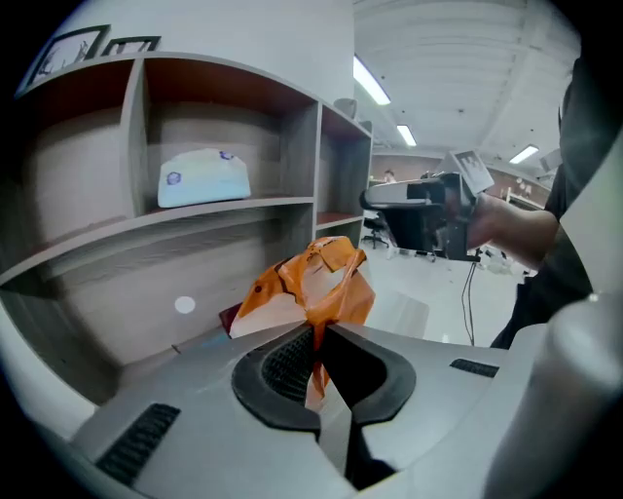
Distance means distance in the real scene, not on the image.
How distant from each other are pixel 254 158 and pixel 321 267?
1.092 feet

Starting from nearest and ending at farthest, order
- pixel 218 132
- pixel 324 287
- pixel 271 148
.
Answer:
pixel 324 287
pixel 218 132
pixel 271 148

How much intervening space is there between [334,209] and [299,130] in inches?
13.15

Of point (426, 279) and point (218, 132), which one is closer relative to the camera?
point (218, 132)

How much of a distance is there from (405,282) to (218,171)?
94.23 inches

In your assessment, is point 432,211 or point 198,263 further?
point 198,263

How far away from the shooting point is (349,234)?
562 millimetres

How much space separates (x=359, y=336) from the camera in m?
0.080

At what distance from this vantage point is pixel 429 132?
247.6 centimetres

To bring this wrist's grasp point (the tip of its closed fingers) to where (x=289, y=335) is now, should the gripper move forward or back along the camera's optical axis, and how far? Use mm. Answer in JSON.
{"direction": "back", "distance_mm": 28}

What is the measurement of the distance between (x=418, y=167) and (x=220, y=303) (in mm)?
5572

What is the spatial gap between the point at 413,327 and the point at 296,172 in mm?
572

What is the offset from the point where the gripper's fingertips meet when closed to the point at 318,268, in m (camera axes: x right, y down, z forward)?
(-0.005, -0.038, 0.007)

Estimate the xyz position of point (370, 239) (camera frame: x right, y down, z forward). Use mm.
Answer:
(1301, -241, 3349)

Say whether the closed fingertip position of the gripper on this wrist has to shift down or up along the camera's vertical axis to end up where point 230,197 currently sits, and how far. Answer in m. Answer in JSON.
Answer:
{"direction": "up", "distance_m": 0.131}

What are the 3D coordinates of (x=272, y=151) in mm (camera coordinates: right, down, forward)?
(-110, -250, 327)

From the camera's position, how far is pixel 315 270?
117 millimetres

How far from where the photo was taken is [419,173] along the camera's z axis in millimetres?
3775

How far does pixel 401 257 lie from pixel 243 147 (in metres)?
3.008

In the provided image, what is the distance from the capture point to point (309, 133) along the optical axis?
0.263 metres

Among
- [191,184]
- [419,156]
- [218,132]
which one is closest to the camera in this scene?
[191,184]

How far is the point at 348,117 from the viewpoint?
0.298 meters

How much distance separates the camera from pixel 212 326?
1.131ft

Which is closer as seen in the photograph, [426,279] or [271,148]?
[271,148]

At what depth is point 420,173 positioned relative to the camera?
376.4 cm

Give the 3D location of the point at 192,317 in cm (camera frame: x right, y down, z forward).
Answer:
(-31.7, 17.5, 29.4)

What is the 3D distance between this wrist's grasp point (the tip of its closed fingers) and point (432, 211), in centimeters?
18.6
